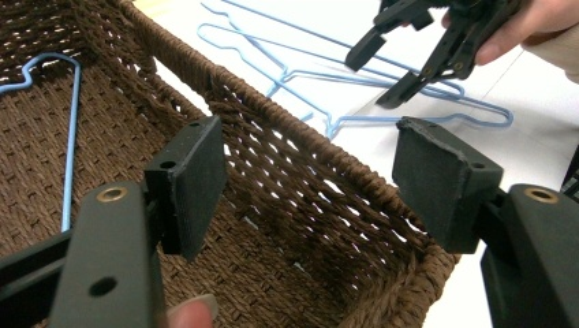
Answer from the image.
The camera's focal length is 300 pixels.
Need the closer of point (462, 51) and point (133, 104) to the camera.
point (462, 51)
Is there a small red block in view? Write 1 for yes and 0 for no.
0
